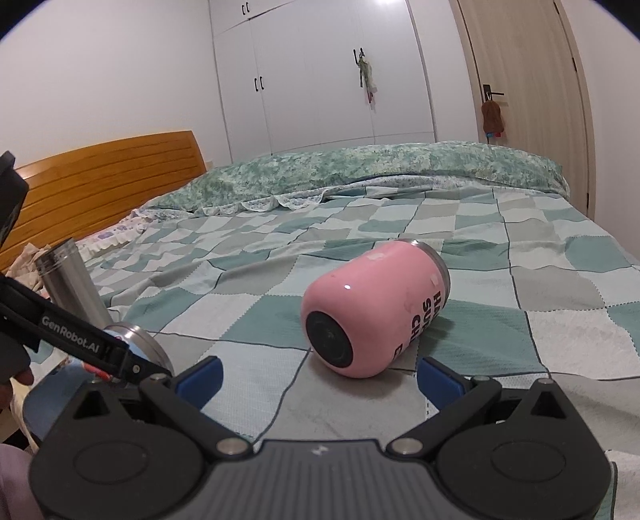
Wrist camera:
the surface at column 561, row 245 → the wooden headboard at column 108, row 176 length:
1.9m
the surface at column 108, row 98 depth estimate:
1.2m
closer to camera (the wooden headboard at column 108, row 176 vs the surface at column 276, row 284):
The surface at column 276, row 284
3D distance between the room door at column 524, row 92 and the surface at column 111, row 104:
2.7m
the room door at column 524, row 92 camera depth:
1.3m
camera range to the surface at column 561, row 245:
0.3m
